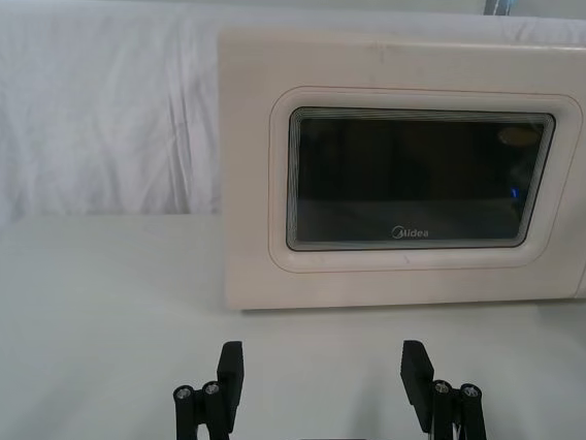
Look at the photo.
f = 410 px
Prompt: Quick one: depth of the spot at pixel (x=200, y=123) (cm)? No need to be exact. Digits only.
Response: 65

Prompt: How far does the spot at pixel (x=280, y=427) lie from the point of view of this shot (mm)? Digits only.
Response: 286

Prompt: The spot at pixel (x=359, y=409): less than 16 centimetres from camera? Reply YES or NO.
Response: NO.

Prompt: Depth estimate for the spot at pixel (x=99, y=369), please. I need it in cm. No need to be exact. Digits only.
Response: 34

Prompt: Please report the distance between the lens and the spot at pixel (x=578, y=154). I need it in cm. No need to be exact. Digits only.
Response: 35

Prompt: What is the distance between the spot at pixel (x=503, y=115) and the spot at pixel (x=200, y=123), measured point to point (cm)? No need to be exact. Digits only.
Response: 45

